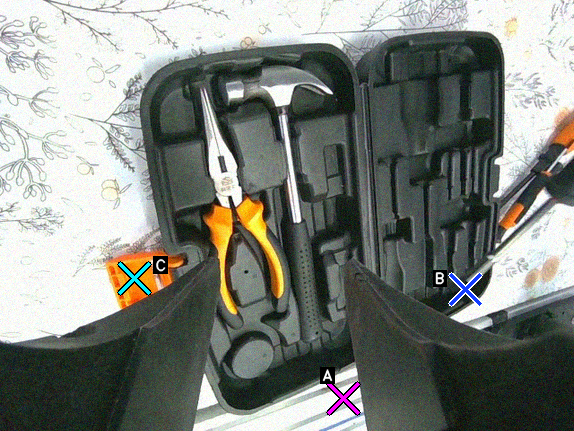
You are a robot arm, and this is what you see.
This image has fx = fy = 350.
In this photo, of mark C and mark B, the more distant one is mark B.
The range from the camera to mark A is 35.4 centimetres.
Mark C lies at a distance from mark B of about 31.6 centimetres.
